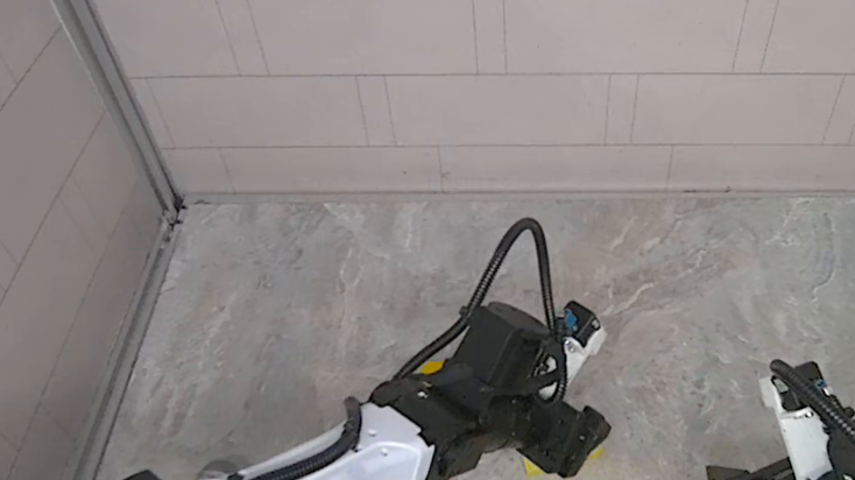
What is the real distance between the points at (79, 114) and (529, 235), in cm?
70.1
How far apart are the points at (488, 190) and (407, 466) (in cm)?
69.8
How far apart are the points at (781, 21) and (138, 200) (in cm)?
88.3
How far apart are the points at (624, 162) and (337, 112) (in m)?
0.404
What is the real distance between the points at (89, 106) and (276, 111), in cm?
22.4
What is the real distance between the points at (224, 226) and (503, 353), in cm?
67.4
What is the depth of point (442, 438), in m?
0.619
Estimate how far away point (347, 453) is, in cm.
56.5
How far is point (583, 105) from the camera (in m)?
1.148
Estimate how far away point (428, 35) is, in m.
1.064
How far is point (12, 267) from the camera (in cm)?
91.4
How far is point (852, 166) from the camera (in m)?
1.229
